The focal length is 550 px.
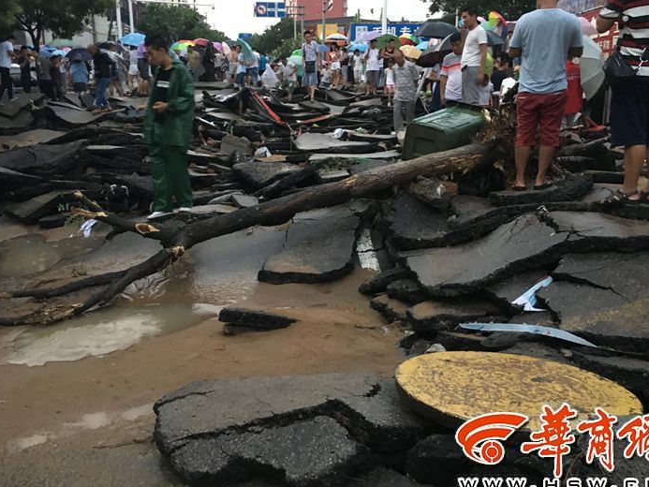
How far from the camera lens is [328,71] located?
23.3 metres

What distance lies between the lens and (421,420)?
8.37 feet

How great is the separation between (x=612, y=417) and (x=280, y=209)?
3.69 m

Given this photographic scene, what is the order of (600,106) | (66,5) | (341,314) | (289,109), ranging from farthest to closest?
(66,5) > (289,109) > (600,106) > (341,314)

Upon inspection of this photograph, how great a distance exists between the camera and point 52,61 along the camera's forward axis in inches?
593

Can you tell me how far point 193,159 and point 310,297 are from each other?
5485 millimetres

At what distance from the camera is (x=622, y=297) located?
3.40m

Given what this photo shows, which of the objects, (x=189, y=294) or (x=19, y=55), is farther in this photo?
(x=19, y=55)

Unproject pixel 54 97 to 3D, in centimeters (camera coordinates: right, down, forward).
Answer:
(-754, -407, 1499)

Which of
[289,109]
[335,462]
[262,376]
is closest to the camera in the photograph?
[335,462]

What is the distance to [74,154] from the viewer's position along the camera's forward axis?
8726mm

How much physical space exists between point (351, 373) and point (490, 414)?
92 centimetres

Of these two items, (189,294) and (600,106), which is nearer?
(189,294)

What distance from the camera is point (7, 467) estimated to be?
2.50 meters

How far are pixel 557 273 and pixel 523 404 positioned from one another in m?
1.53

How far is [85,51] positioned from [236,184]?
9165 millimetres

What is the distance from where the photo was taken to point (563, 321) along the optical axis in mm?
3348

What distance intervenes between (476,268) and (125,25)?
56.1m

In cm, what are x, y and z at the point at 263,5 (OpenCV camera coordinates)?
(-730, -2855, 6483)

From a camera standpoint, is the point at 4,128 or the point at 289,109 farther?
the point at 289,109

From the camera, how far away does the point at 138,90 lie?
17.9 meters

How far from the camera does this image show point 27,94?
520 inches

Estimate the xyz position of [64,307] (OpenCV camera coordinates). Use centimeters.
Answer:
(-213, 52, 443)
